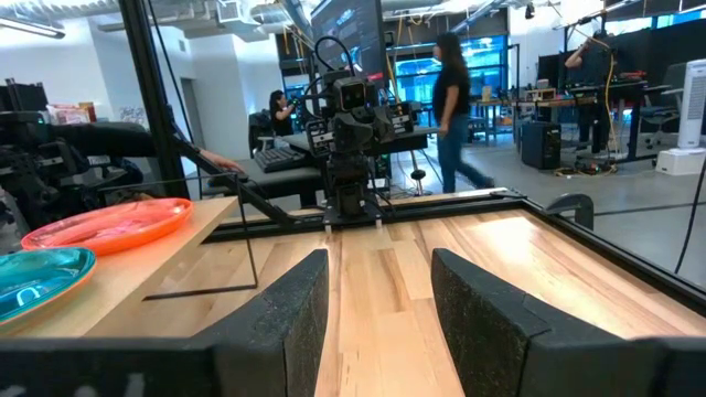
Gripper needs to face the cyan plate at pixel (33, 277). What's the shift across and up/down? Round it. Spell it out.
twenty-seven centimetres left, then ten centimetres down
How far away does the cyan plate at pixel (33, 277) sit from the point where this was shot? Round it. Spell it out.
twenty-nine centimetres
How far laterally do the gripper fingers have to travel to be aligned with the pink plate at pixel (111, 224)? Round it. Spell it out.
thirty centimetres left
